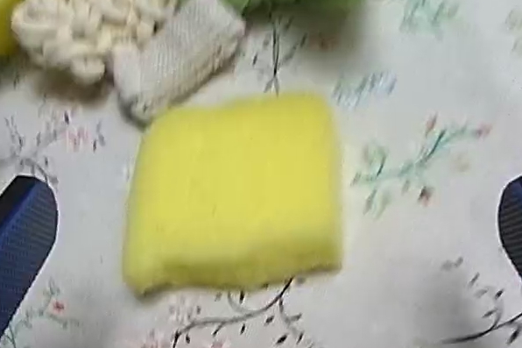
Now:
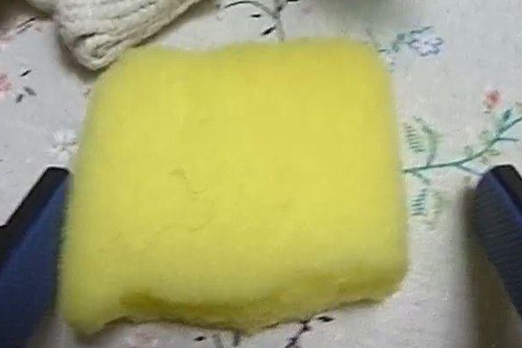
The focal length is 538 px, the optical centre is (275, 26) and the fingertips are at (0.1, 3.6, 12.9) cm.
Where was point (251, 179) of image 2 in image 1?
[239, 190]
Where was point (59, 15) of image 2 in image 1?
[117, 87]
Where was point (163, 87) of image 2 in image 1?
[185, 132]
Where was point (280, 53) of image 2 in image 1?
[261, 106]
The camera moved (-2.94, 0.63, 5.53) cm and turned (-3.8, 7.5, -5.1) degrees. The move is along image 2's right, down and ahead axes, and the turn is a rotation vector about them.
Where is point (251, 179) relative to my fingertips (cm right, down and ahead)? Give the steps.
In image 1: (239, 190)
Lens distortion: small
With the camera's turn undone = (239, 190) rotated by (3.8, -7.5, 5.1) degrees = (156, 147)
Shift in x = 156 - 251 = -95 px
Pixels from centre = 156 - 275 = -119 px
Depth = (focal length * move right - pixels from centre * move ahead) / shift = (538 * (-2.94) - (-119) * 5.53) / (-95) = (-1581.72 - (-658.07)) / (-95) = -923.65 / (-95) = 9.7 cm
Right of the camera = (x - centre x) * depth / focal length = (251 - 275) * 9.7 / 538 = -0.4 cm
Down from the camera = (y - centre y) * depth / focal length = (179 - 26) * 9.7 / 538 = 2.8 cm
Offset = (right, down, depth) - fingertips = (-0.4, 2.8, 9.7) - (0.1, 3.6, 12.9) = (-0.5, -0.8, -3.2) cm
If I closed now, would that point be between the fingertips? maybe
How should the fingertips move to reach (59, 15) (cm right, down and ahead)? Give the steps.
In image 1: (117, 87)
Lens distortion: too large to triangulate
Depth by eye ≈ 13.9 cm
Right of the camera ≈ -5.9 cm
Down from the camera ≈ -0.3 cm
Offset = (right, down, depth) - fingertips = (-5.9, -0.3, 13.9) - (0.1, 3.6, 12.9) = (-6.0, -3.9, 1.0) cm
If I closed now, would that point be between the fingertips? no
